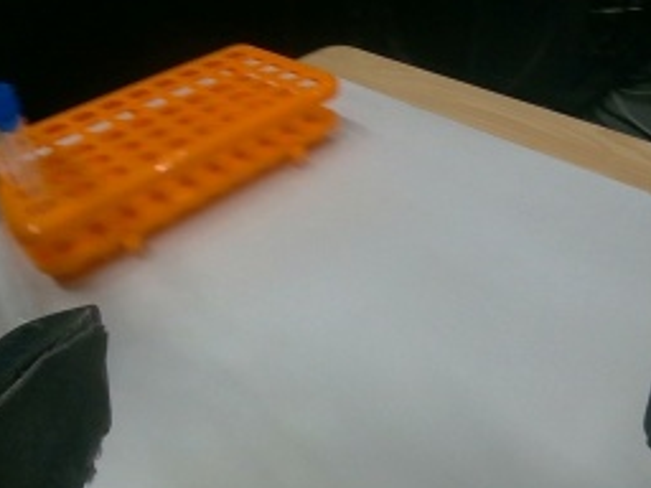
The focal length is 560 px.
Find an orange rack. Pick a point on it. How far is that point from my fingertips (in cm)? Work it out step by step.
Where the fingertips would meet: pixel (363, 328), depth ~ 11.2 cm
Orange rack: pixel (164, 133), depth ~ 37.0 cm
Forward = object depth - fingertip depth = 37.0 - 11.2 = 25.8 cm
Right of the fingertips ~ -11.3 cm
Down from the fingertips ~ -11.6 cm
Distance = sqrt(forward**2 + right**2 + down**2) = sqrt(25.8**2 + (-11.3)**2 + (-11.6)**2) = 30.5 cm
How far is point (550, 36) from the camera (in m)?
1.350
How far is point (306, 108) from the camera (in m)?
0.388
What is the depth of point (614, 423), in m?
0.237
